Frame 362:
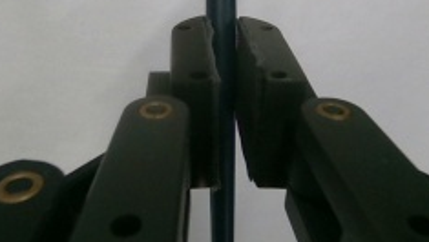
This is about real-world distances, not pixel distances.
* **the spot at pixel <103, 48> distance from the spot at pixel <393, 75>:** 5.5 inches
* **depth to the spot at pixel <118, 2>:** 6.8 inches
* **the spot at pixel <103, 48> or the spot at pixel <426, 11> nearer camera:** the spot at pixel <103, 48>
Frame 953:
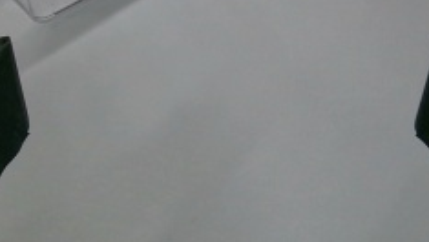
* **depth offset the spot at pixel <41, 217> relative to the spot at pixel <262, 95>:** -2.2 inches
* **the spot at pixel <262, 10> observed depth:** 11.2 inches
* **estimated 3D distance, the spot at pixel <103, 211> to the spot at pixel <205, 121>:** 3.0 inches
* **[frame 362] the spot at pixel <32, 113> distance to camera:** 6.2 inches
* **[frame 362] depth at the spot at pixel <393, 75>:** 7.7 inches
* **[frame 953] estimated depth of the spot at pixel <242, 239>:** 8.0 inches
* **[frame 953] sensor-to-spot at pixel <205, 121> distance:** 9.1 inches
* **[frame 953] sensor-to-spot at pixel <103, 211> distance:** 7.8 inches
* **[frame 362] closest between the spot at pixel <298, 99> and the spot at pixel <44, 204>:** the spot at pixel <44, 204>
